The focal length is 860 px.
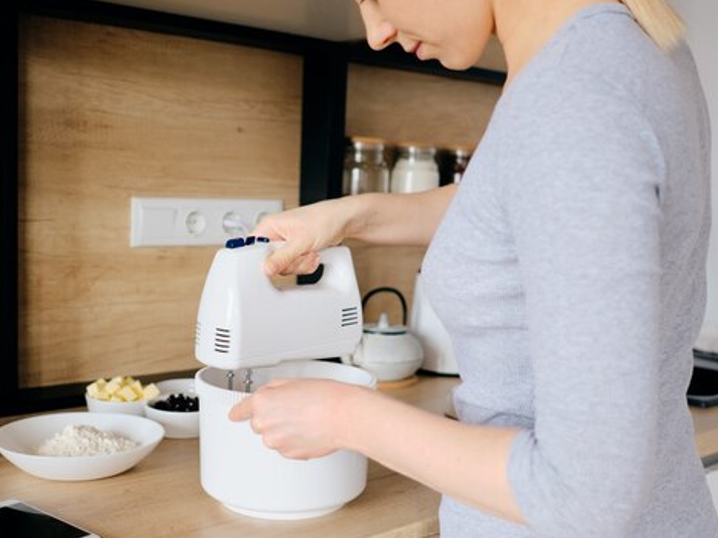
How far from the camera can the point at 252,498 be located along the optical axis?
1.02 meters

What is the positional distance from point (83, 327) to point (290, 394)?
32.1 inches

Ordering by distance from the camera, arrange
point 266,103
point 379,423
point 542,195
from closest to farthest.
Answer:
point 542,195
point 379,423
point 266,103

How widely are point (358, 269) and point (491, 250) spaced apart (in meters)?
1.20

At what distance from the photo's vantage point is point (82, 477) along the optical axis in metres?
1.12

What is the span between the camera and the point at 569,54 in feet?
2.12

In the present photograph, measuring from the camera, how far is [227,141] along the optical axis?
1.66 meters

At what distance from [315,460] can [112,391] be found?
48 cm

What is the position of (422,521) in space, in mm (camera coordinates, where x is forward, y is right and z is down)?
(1052, 78, 309)

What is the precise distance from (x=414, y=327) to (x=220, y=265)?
85cm

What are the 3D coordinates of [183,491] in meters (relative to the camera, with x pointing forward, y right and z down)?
(1.11, -0.23, 0.29)

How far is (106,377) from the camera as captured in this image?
1538 mm

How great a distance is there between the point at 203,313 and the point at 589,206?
57 cm

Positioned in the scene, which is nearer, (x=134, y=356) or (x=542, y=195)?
(x=542, y=195)

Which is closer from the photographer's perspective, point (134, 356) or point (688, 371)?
point (688, 371)

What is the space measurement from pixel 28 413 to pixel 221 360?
0.55 m

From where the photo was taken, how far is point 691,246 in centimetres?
71

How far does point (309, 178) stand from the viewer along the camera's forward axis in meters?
1.74

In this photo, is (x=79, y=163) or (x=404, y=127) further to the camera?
(x=404, y=127)

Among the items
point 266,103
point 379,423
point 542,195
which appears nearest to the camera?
point 542,195

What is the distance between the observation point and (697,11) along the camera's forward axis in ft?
7.08

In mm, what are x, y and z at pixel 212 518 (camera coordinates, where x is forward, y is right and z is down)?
(1030, -175, 299)

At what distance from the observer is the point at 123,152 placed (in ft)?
4.98
